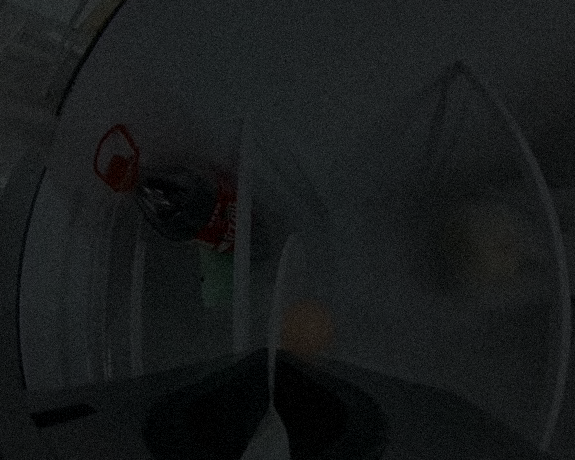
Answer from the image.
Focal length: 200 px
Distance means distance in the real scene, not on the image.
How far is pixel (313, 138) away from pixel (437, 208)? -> 28.8 cm
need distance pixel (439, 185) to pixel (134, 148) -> 43.5 cm
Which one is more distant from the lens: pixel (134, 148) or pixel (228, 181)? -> pixel (228, 181)
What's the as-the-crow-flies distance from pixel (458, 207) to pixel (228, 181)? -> 40.2 cm
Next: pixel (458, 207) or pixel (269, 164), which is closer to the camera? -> pixel (269, 164)
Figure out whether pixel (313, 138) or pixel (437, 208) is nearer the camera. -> pixel (313, 138)
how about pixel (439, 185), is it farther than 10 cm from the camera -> yes
